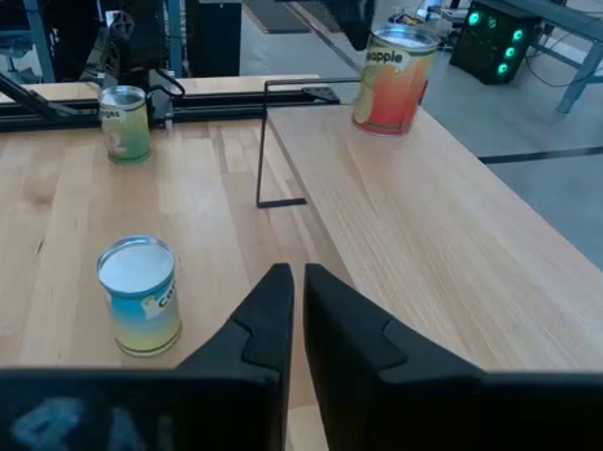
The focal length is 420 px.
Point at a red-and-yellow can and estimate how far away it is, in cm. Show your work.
Position in the image: (394, 79)
Opposite edges: (382, 133), (406, 25)
Apparent span = sqrt((406 - 382)**2 + (133 - 25)**2) = 111 px
True span ~ 11.3 cm
Depth = focal length * true span / apparent span = 420 * 11.3 / 111 = 42.8 cm
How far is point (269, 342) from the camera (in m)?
0.065
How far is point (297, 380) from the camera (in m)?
0.395
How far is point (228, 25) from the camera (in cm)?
247.4
